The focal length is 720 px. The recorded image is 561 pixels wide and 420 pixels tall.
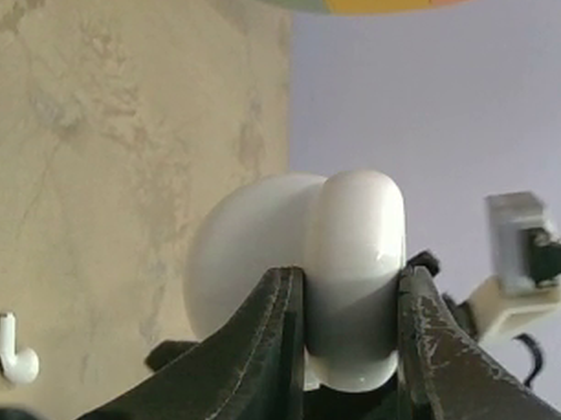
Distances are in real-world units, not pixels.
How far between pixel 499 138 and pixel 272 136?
0.266 m

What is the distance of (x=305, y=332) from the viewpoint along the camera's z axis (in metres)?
0.145

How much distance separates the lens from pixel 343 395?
0.946 feet

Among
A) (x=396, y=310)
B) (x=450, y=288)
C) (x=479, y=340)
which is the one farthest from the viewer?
(x=450, y=288)

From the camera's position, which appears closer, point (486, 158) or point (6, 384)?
point (6, 384)

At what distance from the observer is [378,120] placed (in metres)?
0.838

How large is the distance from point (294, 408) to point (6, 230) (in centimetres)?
23.3

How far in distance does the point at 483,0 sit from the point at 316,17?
20.5 cm

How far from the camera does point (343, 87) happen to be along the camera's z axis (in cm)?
85.0

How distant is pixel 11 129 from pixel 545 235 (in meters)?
0.237

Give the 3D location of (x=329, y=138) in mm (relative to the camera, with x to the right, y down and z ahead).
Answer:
(59, -85, 848)

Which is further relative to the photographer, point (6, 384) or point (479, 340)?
point (6, 384)

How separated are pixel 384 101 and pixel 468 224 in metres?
0.176

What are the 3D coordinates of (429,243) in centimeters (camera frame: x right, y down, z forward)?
(17.3, 3.8, 81.5)

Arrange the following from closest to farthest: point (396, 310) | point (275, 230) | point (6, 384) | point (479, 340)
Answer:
point (396, 310) < point (275, 230) < point (479, 340) < point (6, 384)

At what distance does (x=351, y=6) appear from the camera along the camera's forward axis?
21.26 inches

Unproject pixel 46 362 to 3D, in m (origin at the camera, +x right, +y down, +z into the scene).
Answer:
(-0.108, 0.071, 0.361)

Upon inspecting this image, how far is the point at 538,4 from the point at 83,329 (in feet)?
2.172

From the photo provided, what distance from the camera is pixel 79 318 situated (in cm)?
39.0

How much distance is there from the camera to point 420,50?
0.835 metres

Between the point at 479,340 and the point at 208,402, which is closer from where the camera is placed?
the point at 208,402

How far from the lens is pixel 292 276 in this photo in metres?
0.137

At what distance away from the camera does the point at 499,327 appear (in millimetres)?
309
